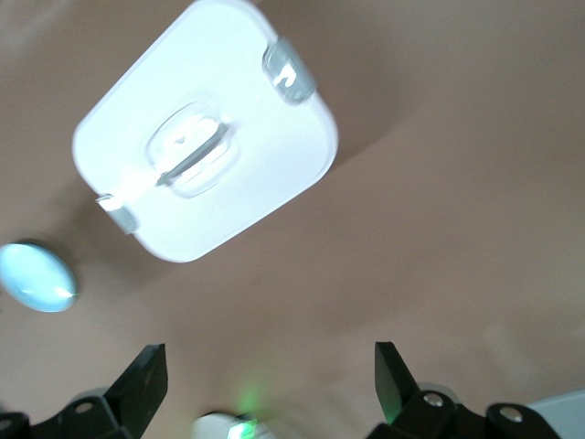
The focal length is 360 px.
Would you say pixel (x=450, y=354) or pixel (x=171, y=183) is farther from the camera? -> pixel (x=450, y=354)
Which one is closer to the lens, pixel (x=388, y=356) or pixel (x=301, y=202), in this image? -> pixel (x=388, y=356)
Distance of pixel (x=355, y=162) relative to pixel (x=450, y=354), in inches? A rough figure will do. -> 17
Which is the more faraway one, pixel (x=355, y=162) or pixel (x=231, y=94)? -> pixel (x=355, y=162)
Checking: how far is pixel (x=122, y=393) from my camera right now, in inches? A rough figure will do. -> 4
